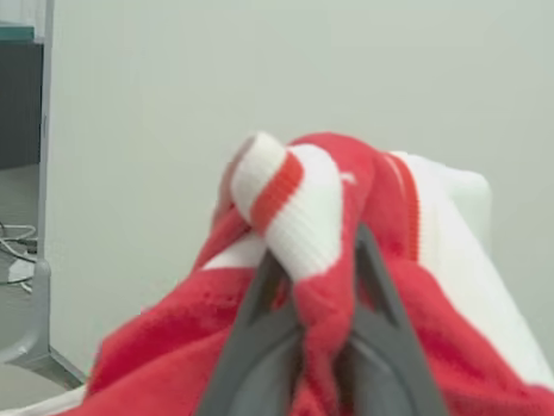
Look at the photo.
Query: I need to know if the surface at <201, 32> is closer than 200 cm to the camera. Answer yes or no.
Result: Yes.
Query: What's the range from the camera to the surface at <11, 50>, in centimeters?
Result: 210.1 cm.
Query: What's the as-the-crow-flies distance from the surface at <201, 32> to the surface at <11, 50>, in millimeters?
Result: 1594 mm.
